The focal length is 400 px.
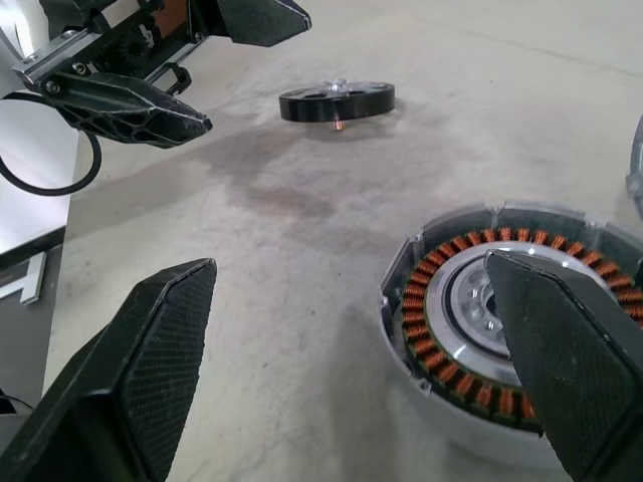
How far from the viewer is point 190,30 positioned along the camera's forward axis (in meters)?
0.203

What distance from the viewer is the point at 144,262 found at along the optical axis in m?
0.236

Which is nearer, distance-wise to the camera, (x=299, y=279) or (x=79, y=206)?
(x=299, y=279)

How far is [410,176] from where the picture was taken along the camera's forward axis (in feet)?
0.758

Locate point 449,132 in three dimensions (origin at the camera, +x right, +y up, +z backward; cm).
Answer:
(8.5, 7.1, -25.5)

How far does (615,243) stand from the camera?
13.8 centimetres

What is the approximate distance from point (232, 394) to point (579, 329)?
0.414ft

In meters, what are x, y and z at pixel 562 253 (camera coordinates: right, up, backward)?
(0.085, -0.004, -0.138)

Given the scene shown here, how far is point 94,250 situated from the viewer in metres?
0.260

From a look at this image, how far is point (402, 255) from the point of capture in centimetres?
15.7

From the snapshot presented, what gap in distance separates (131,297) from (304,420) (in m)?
0.092

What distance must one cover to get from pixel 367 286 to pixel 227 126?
22.8cm

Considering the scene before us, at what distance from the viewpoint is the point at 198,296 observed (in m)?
0.089

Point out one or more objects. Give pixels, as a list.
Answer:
- small shaft (340,126)

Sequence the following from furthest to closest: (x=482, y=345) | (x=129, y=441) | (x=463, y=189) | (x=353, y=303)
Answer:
(x=463, y=189)
(x=353, y=303)
(x=482, y=345)
(x=129, y=441)

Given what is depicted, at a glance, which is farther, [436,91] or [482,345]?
[436,91]

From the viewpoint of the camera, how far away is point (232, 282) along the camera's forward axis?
20.4 cm
